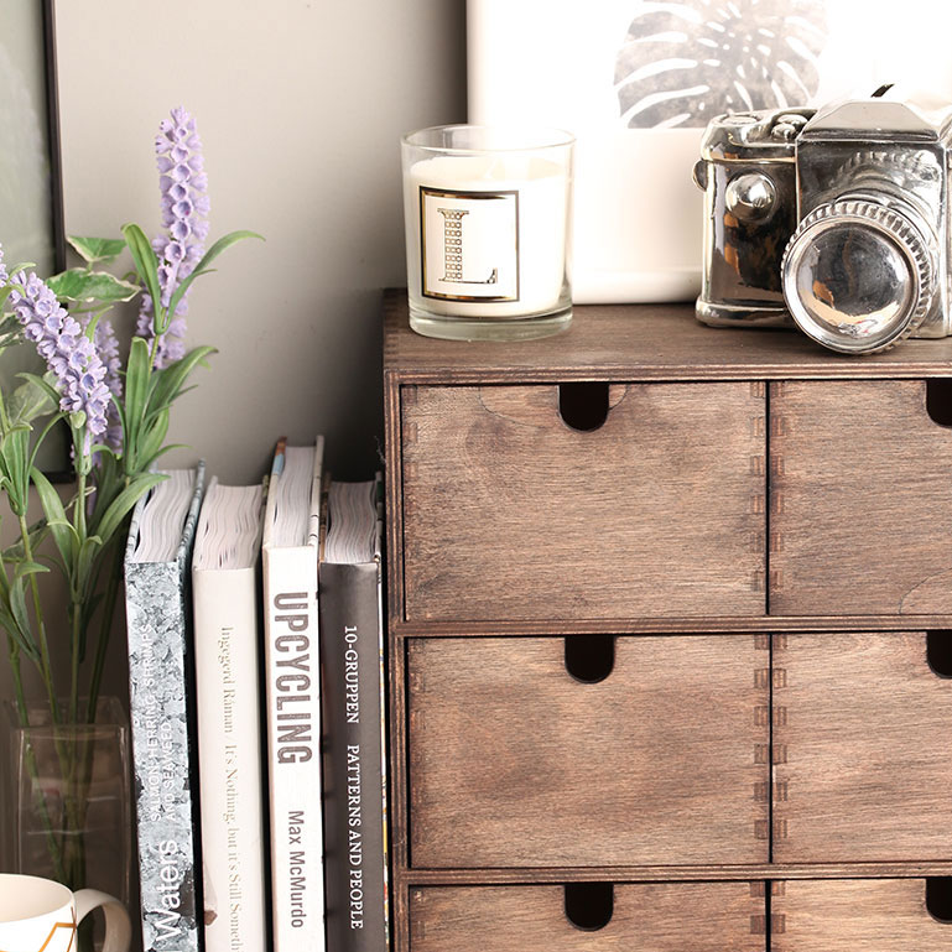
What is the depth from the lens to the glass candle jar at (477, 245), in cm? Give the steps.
Edge pixels: (484, 126), (484, 340)
True size parallel to the image plane ~ 9.3 cm
Size in the image = 340 - 126 = 214 px
Focal length ~ 4100 px
Depth = focal length * true size / size in the image = 4100 * 9.3 / 214 = 178.2 cm
